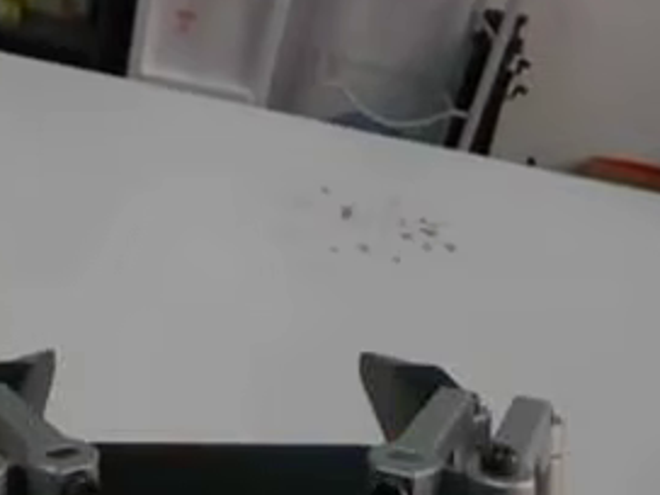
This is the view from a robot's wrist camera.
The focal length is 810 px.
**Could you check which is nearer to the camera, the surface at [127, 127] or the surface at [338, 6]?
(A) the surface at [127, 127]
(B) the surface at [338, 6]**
(A)

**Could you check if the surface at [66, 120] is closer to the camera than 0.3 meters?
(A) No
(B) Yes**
(A)

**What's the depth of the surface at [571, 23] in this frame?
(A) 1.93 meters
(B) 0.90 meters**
(A)

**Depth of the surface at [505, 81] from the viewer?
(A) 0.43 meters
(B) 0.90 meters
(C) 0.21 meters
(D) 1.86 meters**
(D)

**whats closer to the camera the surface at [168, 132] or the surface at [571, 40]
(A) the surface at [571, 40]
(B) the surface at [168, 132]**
(B)

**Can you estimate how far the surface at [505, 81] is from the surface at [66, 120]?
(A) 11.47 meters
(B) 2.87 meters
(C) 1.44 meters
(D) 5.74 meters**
(C)

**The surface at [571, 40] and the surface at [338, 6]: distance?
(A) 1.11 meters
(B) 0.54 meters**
(B)

